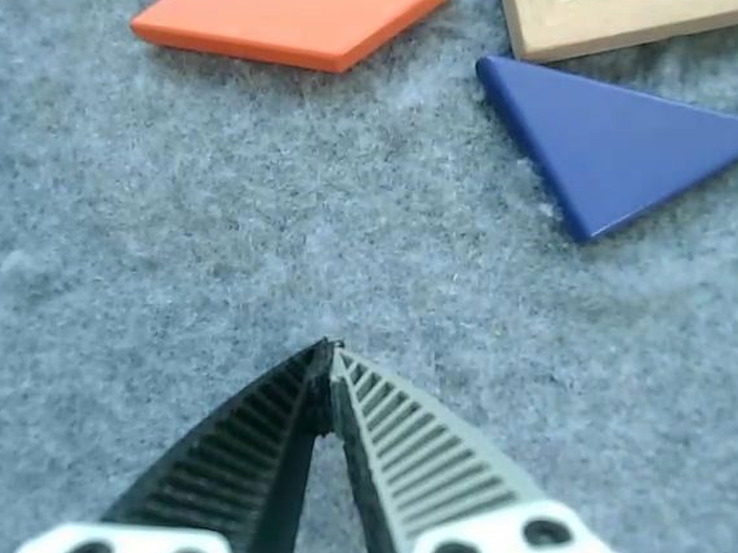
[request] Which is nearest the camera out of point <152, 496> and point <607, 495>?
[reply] Point <152, 496>.
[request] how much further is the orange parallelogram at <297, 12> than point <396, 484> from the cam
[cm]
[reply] Approximately 4.0 centimeters.
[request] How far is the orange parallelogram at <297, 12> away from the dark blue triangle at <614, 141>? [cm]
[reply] Approximately 7.2 centimeters.
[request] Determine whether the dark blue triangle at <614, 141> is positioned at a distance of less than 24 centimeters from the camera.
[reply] Yes.
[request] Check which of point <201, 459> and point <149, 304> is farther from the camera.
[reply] Point <149, 304>.
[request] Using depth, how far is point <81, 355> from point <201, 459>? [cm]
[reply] Approximately 5.9 centimeters.
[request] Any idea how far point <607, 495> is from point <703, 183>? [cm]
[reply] Approximately 7.0 centimeters.
